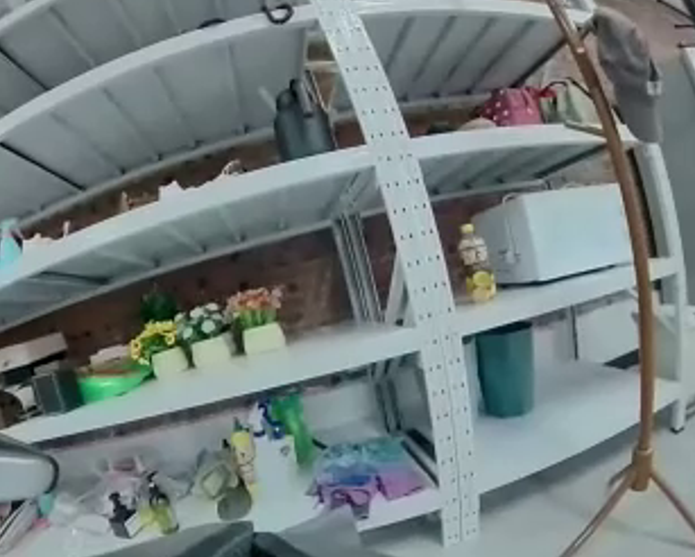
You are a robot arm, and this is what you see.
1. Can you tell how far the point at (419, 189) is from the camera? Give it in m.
0.819
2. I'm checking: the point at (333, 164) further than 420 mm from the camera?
Yep
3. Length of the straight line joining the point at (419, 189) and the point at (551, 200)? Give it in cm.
45.1
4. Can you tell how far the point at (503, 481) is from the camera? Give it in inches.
31.9
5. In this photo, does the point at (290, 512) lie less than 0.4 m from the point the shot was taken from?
Nope
